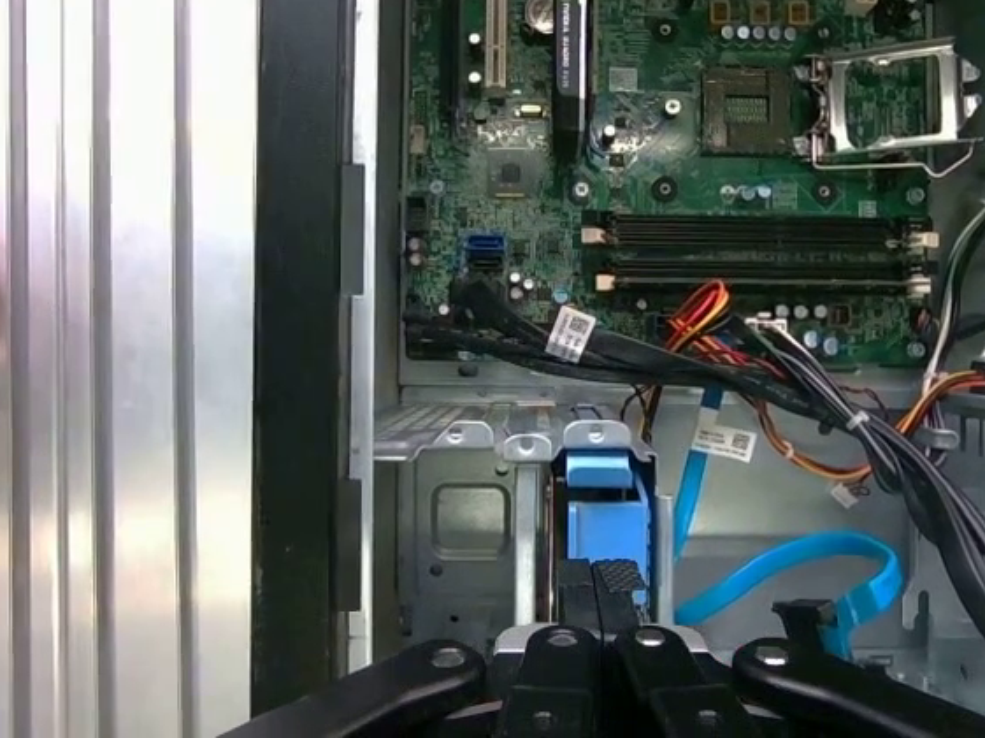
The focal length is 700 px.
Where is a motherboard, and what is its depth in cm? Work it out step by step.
Location: (617, 51)
Opposite edges: (407, 126), (923, 132)
Size in the image = √((923 − 407)² + (132 − 126)²) = 516 px
Real size ≈ 24.1 cm
Depth = focal length × real size / size in the image = 700 × 24.1 / 516 = 32.7 cm
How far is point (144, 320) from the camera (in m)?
0.336
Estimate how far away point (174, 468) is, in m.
0.336
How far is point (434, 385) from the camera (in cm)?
33.1
